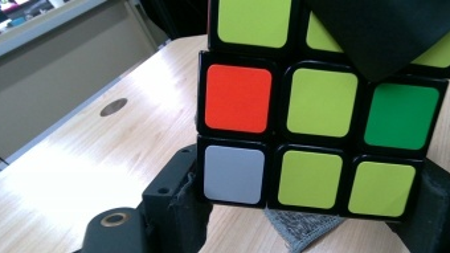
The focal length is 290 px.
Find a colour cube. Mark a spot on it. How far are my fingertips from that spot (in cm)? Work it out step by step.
Where the fingertips would meet: pixel (291, 175), depth ≈ 11.2 cm
Colour cube: pixel (315, 135), depth ≈ 7.5 cm
Ahead = object depth − fingertip depth = 7.5 − 11.2 = -3.7 cm
Right of the fingertips ≈ 0.3 cm
Down from the fingertips ≈ -1.3 cm
Straight-line distance = √(ahead² + right² + down²) = √((-3.7)² + 0.3² + (-1.3)²) = 3.9 cm
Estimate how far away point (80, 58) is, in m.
1.438
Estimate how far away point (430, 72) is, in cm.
6.9
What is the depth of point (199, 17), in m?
1.389
